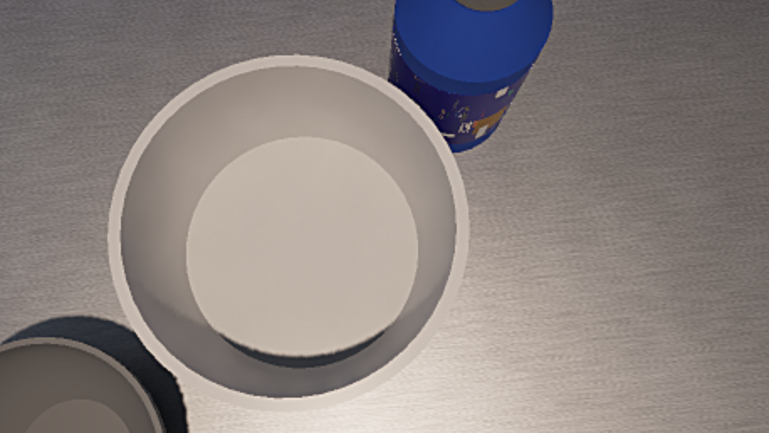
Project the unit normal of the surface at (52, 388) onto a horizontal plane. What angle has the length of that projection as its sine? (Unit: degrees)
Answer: About 47 degrees
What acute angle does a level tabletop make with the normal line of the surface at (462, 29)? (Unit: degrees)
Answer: About 32 degrees
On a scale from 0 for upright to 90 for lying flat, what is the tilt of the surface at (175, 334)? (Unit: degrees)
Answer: About 6 degrees
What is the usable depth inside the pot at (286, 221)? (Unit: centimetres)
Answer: About 6.4 centimetres
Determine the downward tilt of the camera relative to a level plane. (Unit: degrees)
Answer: About 78 degrees
